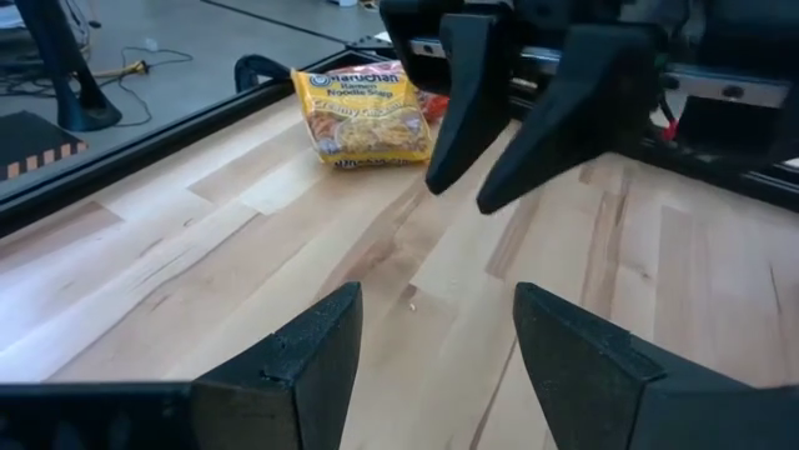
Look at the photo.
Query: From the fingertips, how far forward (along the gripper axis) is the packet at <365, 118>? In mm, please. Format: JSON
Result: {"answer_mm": 319}
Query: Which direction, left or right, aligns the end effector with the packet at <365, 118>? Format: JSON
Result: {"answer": "left"}
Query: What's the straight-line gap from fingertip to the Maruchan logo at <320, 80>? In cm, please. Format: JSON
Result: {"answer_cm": 35.9}
